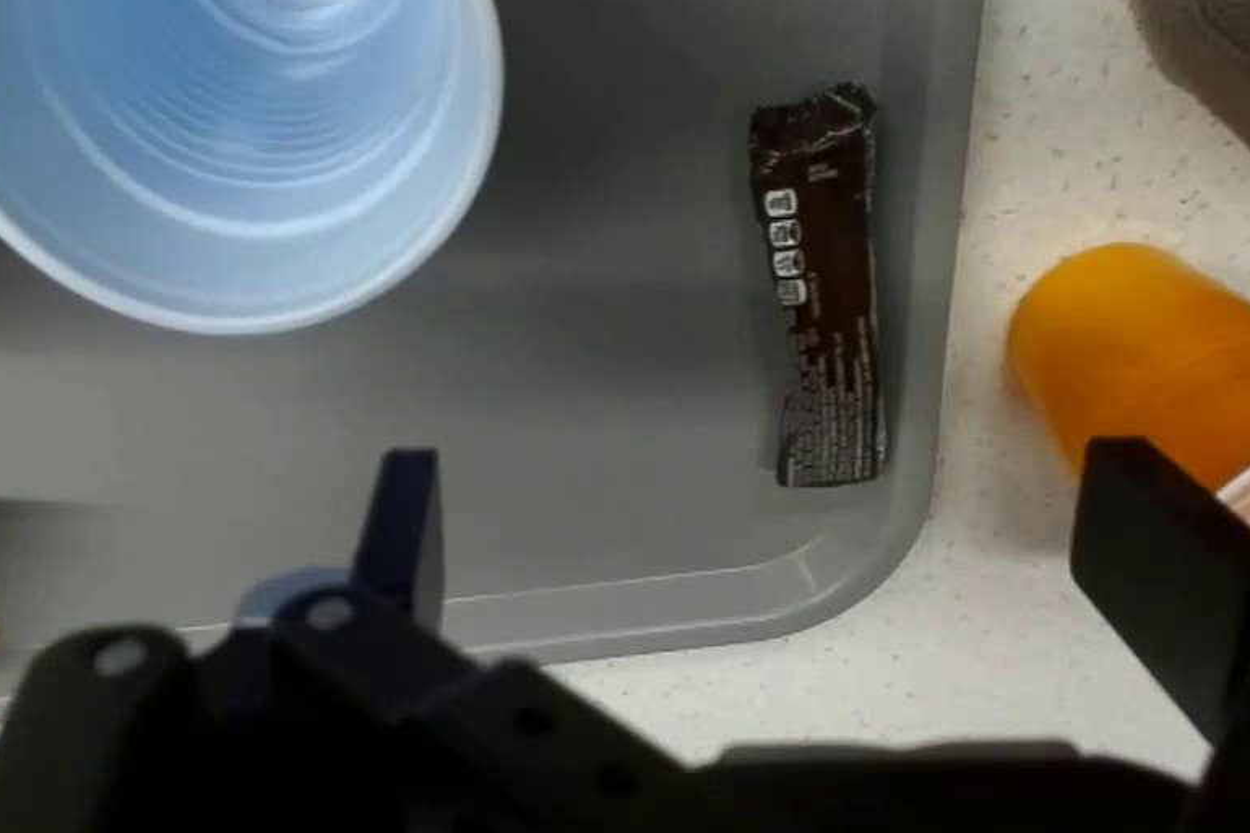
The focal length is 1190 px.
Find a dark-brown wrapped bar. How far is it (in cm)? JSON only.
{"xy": [827, 291], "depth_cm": 32.8}
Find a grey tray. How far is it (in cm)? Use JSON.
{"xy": [137, 435], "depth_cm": 36.7}
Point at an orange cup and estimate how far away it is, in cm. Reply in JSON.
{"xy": [1192, 354], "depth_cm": 29.8}
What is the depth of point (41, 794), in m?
0.092
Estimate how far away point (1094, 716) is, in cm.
45.0
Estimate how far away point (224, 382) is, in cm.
35.8
